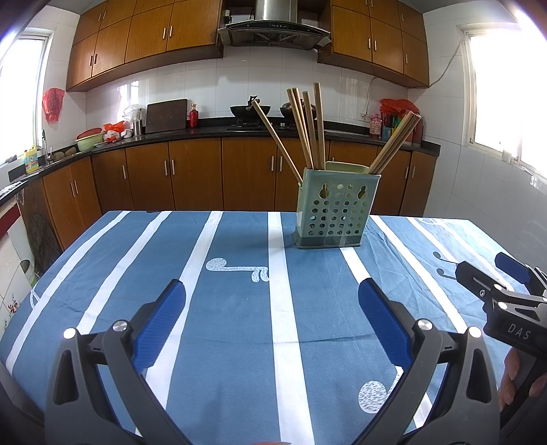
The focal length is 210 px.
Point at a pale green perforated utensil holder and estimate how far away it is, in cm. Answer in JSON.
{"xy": [335, 196], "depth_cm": 32.8}
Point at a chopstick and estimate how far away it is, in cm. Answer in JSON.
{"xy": [320, 115], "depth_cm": 23.3}
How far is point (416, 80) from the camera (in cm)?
132.1
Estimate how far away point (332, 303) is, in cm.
26.0
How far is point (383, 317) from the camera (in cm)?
8.1
